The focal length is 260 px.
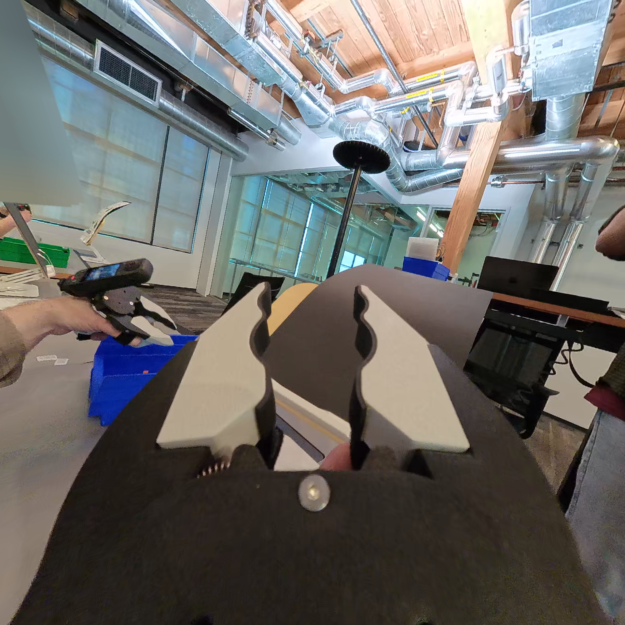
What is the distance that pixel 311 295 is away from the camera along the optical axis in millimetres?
517

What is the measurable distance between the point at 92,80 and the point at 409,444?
18.924 ft

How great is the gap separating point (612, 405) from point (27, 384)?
4.042 ft

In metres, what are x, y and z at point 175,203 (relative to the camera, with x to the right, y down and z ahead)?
(-2.529, -2.012, 4.845)

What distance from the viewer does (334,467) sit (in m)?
0.09

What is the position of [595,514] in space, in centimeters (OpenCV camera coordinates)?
(62.1, 44.2, 57.4)

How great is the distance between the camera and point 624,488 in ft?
1.76

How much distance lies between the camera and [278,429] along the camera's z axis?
569 mm

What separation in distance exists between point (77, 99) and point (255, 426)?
5.65 meters

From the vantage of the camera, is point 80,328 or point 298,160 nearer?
point 80,328

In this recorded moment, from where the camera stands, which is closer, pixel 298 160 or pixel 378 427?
pixel 378 427

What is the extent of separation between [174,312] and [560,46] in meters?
4.29

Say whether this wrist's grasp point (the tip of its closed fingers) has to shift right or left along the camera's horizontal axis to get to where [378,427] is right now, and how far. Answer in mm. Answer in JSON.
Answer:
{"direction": "right", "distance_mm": 17}

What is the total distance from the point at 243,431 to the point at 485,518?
0.05 m

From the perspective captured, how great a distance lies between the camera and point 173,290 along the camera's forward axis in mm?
4992

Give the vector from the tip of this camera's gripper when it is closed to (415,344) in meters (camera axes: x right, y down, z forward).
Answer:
(0.036, 0.026, -0.060)

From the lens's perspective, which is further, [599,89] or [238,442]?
[599,89]

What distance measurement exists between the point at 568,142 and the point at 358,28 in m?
2.22

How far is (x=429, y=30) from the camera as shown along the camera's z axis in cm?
245.3

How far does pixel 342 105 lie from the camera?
286.6cm

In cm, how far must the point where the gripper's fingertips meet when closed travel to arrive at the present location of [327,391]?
24.8

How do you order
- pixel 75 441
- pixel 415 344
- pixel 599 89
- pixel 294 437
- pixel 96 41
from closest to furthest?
pixel 415 344 → pixel 75 441 → pixel 294 437 → pixel 599 89 → pixel 96 41

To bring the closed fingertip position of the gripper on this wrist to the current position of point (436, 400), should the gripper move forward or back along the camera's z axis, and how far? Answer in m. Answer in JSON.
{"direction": "back", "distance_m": 0.080}

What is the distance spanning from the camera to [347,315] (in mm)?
463

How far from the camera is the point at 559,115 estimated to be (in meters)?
2.00

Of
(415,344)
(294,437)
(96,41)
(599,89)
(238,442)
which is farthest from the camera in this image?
(96,41)

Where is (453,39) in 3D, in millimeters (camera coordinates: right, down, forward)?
(1337, -2583, 2478)
